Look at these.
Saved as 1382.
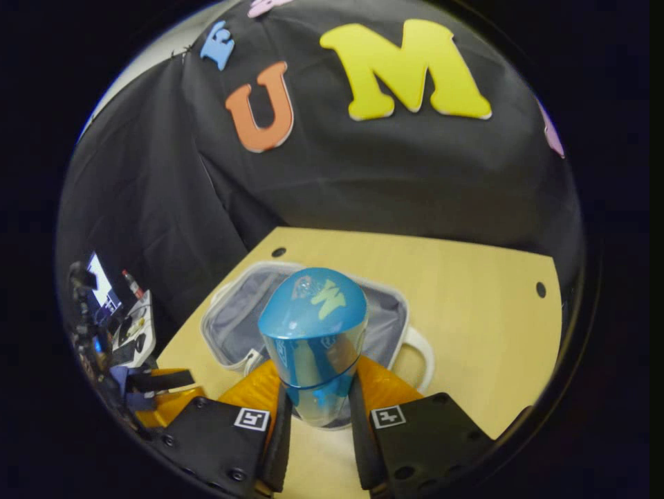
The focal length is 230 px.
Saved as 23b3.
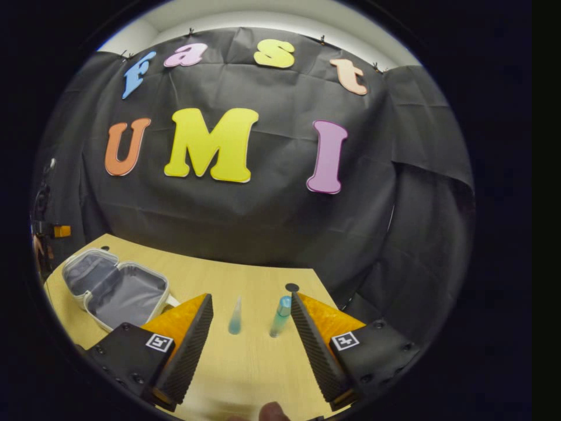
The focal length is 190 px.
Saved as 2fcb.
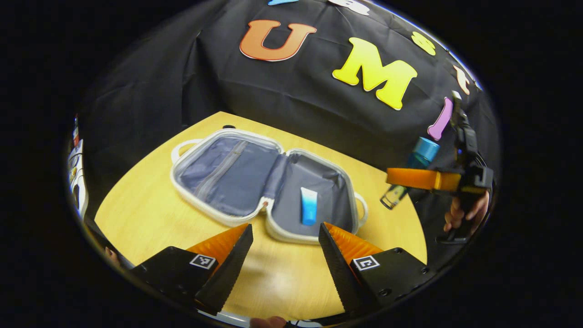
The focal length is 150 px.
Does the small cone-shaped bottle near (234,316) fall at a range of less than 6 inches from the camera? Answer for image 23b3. no
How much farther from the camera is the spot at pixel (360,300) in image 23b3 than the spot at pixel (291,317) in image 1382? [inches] 35.4 inches
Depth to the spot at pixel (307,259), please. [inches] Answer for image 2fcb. 9.7 inches
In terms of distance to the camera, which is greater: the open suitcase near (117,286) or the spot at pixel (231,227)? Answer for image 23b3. the spot at pixel (231,227)
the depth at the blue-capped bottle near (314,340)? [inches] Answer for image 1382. 2.7 inches
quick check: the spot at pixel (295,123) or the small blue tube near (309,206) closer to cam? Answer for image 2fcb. the small blue tube near (309,206)
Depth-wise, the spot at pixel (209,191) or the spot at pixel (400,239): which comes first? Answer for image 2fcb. the spot at pixel (209,191)
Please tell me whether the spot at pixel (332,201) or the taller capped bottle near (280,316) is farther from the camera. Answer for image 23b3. the spot at pixel (332,201)
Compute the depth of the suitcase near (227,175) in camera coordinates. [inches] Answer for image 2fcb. 11.9 inches
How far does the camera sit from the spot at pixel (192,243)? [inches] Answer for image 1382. 31.0 inches
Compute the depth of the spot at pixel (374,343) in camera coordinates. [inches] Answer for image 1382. 14.1 inches
